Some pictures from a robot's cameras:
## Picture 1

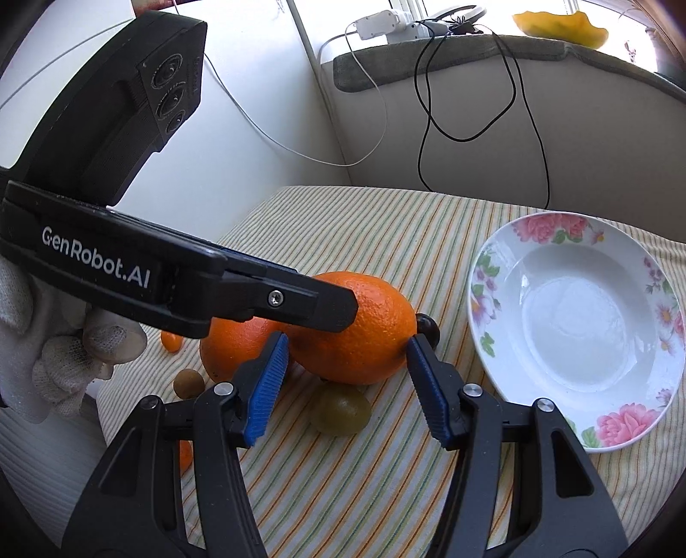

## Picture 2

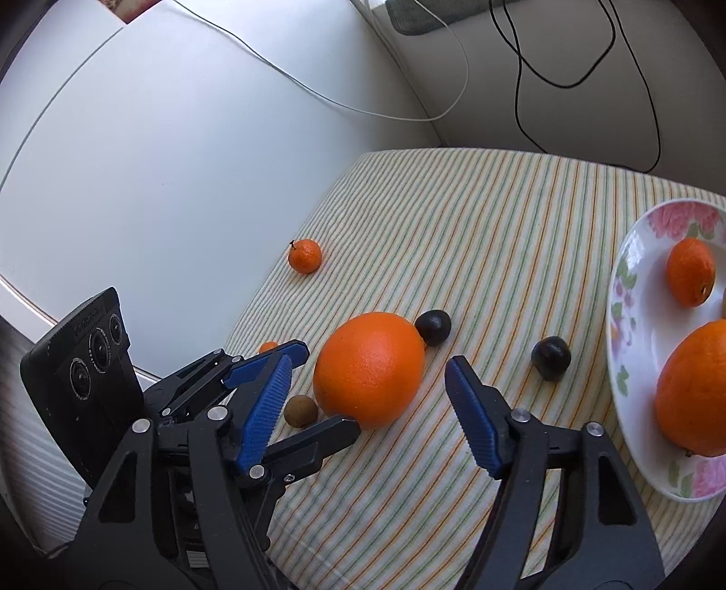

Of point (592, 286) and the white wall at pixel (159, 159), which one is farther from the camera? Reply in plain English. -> The farther one is the white wall at pixel (159, 159).
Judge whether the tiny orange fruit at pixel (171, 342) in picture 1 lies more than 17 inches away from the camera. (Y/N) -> N
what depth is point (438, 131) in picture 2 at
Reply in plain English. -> 18.9 inches or so.
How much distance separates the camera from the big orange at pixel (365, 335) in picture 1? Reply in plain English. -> About 4.4 inches.
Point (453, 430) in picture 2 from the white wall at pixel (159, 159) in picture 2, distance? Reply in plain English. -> Best guess: 14.2 inches.
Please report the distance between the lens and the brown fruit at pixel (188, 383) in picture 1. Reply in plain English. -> Depth: 6.5 inches.
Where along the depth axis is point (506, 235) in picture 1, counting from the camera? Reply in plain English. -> Roughly 6.4 inches from the viewpoint.
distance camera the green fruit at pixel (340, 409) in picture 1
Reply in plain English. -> 4.7 inches or so.
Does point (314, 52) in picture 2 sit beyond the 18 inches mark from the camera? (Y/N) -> N
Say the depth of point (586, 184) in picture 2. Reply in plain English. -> The depth is 6.4 inches.
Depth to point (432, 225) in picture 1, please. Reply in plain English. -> 9.4 inches from the camera.
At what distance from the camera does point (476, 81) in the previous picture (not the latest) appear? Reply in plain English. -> Maybe 11.3 inches.
